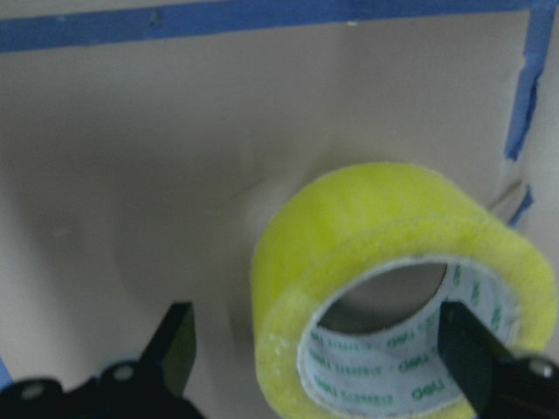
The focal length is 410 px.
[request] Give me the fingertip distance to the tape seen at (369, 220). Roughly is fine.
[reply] Around 5 cm to the tape seen at (369, 220).
